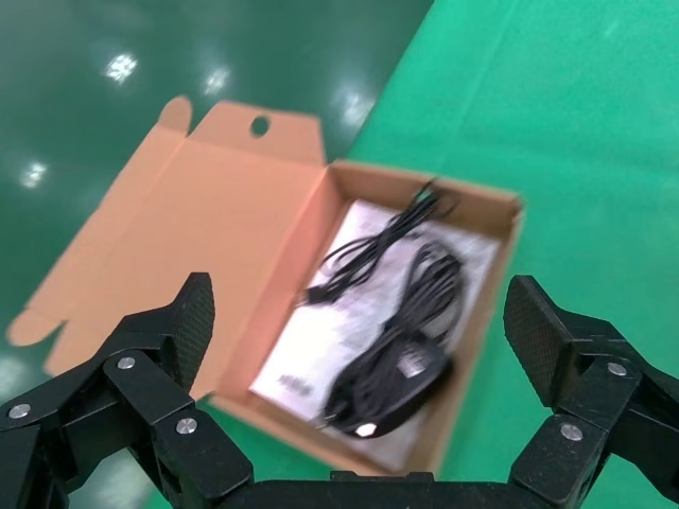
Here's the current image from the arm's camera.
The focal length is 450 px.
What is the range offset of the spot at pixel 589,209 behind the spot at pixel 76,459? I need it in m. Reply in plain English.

The depth of the spot at pixel 589,209 exceeds that of the spot at pixel 76,459 by 0.246 m.

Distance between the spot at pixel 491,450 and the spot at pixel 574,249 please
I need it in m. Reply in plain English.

The distance separating the spot at pixel 491,450 and the spot at pixel 574,249 is roughly 0.160 m.

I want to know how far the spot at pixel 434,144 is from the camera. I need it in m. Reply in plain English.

The spot at pixel 434,144 appears at a camera distance of 0.405 m.

